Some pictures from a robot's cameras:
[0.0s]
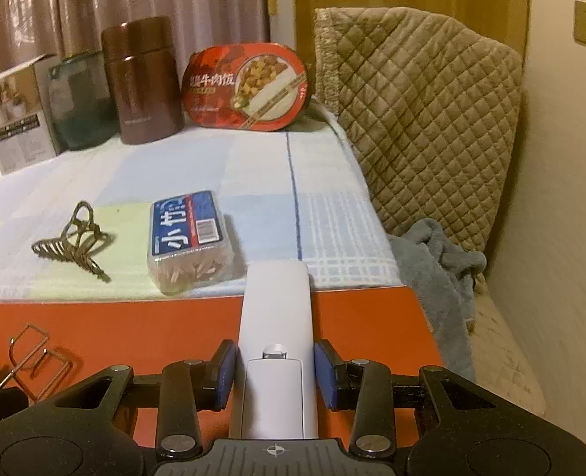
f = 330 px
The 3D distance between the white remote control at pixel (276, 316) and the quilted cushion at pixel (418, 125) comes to 20.1 inches.
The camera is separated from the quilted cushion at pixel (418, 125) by 21.3 inches.
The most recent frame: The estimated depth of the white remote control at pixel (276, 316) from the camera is 6.2 inches.
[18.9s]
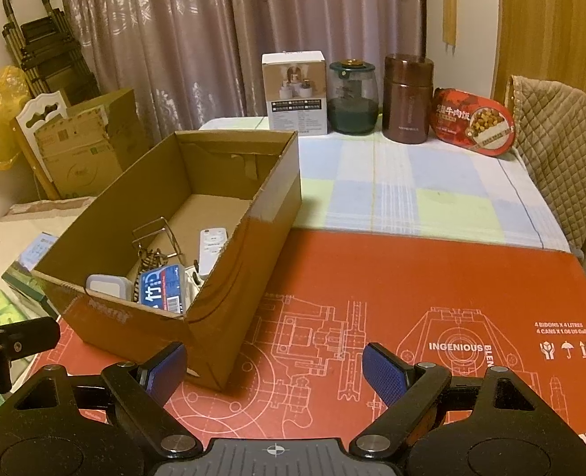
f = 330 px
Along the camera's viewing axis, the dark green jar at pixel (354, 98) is 27.0 inches out.
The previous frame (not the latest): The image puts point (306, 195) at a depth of 12.4 inches.
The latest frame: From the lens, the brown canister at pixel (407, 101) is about 25.4 inches away.
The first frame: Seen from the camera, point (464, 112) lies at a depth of 20.8 inches.
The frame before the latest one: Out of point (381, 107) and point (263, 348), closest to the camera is point (263, 348).
